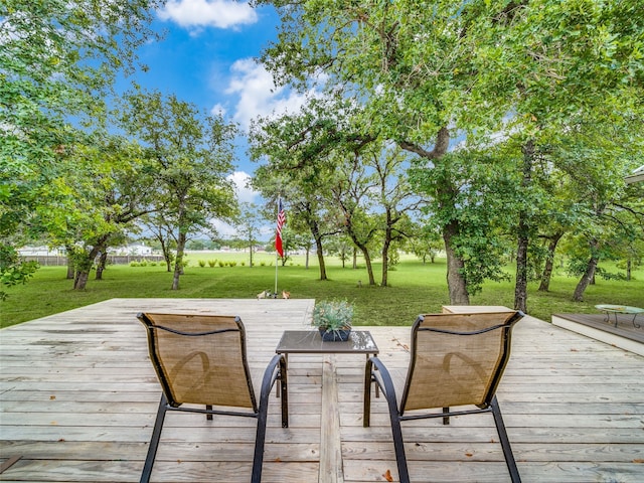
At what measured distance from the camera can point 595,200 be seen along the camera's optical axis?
750 cm

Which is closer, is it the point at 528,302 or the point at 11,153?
the point at 11,153

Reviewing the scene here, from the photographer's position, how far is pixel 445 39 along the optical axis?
4.82m

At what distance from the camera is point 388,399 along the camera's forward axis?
4.52 feet

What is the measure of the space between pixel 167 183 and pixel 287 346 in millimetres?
12217

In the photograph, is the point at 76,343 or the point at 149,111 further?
the point at 149,111

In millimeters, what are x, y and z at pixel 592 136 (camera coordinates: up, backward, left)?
(2706, -7125, -6952)

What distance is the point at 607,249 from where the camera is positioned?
871cm

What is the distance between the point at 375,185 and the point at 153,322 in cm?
1395

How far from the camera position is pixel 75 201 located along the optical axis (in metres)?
5.58

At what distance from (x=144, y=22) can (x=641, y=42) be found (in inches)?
348

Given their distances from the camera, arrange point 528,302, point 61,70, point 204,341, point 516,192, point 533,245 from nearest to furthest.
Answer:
point 204,341 → point 61,70 → point 516,192 → point 533,245 → point 528,302

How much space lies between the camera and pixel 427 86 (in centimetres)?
516

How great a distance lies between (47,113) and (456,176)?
8205 millimetres

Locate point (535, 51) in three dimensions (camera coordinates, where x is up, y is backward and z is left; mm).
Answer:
(2748, -4012, -3098)

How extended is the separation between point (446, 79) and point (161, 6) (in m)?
6.49

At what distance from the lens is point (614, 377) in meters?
2.65

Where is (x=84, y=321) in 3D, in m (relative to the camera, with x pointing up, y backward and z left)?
(-1.30, -4.50, 3.87)

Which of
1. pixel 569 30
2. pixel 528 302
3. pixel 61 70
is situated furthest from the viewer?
pixel 528 302

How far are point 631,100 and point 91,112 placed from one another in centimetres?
914

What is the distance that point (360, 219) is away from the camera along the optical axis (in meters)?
14.5

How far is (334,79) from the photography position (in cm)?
673

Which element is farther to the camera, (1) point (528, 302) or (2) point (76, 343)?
(1) point (528, 302)
